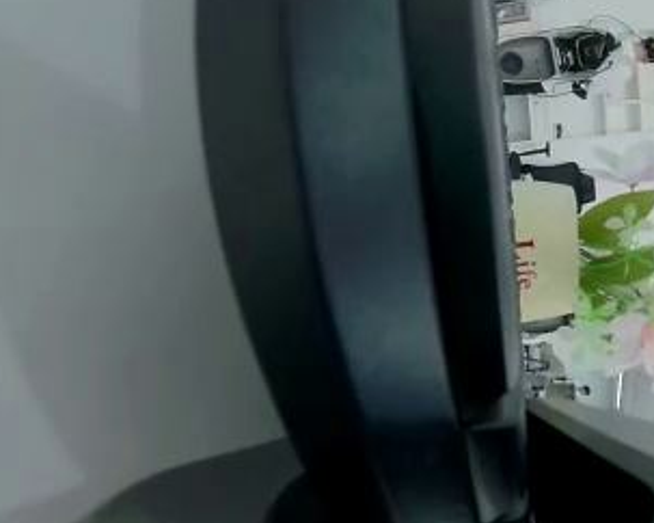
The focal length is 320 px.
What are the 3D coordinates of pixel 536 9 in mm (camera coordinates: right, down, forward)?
(1523, -2148, 1857)

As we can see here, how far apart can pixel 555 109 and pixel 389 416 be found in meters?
2.935

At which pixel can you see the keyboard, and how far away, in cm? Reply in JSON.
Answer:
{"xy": [385, 109], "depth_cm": 8.3}

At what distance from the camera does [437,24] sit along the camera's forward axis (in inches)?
3.02

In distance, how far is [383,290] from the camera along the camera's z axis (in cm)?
9.2

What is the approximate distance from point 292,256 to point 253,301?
2.1 centimetres

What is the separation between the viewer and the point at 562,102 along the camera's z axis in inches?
77.86

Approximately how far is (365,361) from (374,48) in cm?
8.9

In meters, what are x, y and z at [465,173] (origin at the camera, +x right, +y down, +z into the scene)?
(0.037, -0.024, 0.082)

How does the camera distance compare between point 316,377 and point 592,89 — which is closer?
point 316,377

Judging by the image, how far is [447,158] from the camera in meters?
0.083

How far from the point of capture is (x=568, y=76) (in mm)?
1410

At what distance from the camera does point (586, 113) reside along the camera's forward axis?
1.883 m

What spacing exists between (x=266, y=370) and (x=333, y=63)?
9.3cm

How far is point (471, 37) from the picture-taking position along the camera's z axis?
0.075 meters

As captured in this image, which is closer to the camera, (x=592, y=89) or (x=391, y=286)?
(x=391, y=286)

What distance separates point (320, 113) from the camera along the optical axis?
0.086 meters
